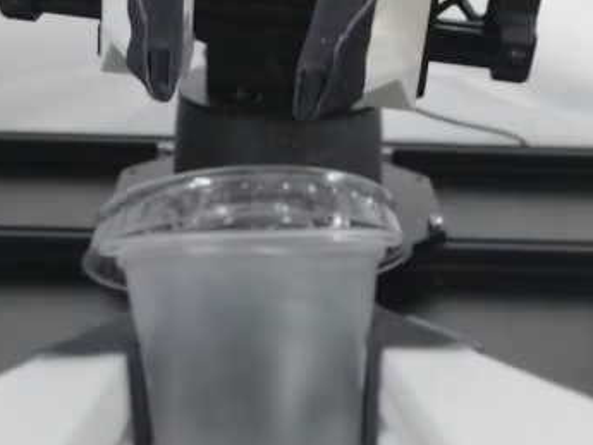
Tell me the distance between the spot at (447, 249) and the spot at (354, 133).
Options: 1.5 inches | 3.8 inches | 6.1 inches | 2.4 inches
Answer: 3.8 inches
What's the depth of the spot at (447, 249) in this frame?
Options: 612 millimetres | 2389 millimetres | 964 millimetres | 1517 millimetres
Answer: 612 millimetres
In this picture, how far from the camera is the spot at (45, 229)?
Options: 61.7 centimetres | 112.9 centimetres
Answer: 61.7 centimetres
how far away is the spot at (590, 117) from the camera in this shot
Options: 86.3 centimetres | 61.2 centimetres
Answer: 86.3 centimetres
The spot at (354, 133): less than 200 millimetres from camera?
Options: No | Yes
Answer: No
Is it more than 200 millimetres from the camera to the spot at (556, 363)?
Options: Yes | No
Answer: Yes
